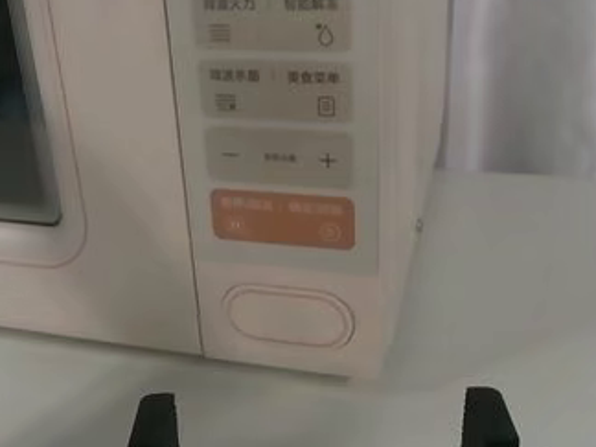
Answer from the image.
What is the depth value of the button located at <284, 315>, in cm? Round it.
That's 31 cm.
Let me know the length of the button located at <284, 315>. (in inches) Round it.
Probably 2 in.
